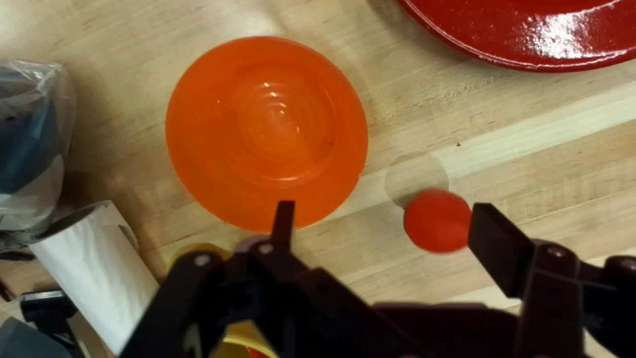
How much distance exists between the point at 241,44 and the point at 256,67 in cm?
1.7

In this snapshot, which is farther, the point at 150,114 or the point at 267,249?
the point at 150,114

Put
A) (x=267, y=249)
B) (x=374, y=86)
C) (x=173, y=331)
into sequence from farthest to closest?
(x=374, y=86) → (x=267, y=249) → (x=173, y=331)

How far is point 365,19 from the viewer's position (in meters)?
0.234

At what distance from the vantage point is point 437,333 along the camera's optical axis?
0.085 meters

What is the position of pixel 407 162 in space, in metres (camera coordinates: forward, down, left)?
(0.271, -0.012, -0.066)

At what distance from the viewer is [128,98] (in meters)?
0.258

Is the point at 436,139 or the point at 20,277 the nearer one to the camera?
the point at 436,139

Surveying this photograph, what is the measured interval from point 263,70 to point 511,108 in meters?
0.172

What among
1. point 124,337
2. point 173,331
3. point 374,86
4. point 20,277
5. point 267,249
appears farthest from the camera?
point 20,277

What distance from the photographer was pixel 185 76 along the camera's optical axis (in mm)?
239

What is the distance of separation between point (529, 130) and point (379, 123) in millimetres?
105

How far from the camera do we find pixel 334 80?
0.241 m

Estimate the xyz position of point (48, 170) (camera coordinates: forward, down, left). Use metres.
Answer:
(0.226, -0.005, 0.167)

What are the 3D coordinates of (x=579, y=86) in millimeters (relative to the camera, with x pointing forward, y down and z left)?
(245, -63, -175)

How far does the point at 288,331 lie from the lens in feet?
0.320

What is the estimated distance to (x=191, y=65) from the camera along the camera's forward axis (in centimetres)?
23.6

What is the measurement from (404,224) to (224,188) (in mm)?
134

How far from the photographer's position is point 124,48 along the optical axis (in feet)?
0.802

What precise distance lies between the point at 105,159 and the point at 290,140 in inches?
5.63

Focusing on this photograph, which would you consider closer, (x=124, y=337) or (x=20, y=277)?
(x=124, y=337)

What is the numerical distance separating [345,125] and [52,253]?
0.220 meters

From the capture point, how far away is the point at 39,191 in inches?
8.73
